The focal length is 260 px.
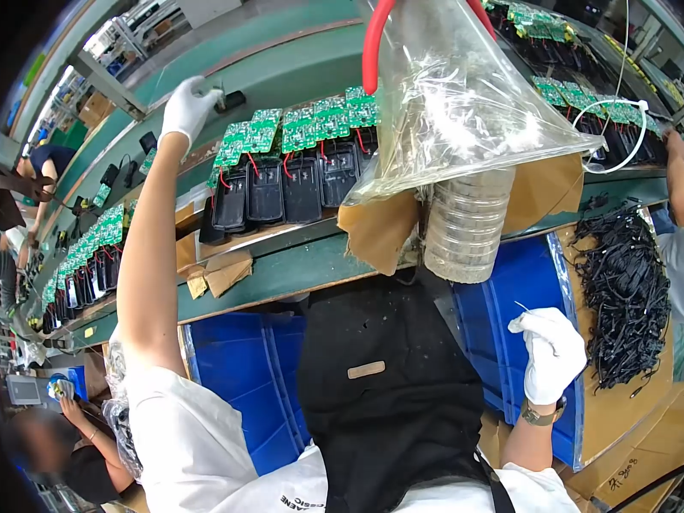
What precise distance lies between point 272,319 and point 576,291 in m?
0.787

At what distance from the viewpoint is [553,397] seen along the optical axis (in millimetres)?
189

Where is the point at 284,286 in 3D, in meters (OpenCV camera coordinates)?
(-0.081, 0.041, 0.359)

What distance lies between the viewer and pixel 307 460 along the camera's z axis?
0.838 feet

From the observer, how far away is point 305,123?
263 mm

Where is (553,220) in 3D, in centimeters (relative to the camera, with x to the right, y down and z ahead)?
(33.5, -6.5, 31.7)

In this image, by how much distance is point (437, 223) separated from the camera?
19.1cm

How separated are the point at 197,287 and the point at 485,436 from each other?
0.994 m

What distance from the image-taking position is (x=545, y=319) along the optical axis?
7.60 inches

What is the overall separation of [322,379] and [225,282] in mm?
222

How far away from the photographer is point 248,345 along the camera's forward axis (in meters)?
0.620

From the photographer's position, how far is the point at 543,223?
1.047 ft

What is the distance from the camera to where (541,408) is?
8.36 inches

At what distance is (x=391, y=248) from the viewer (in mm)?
314

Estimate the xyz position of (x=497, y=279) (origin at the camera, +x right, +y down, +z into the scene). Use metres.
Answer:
(0.398, 0.055, 0.589)
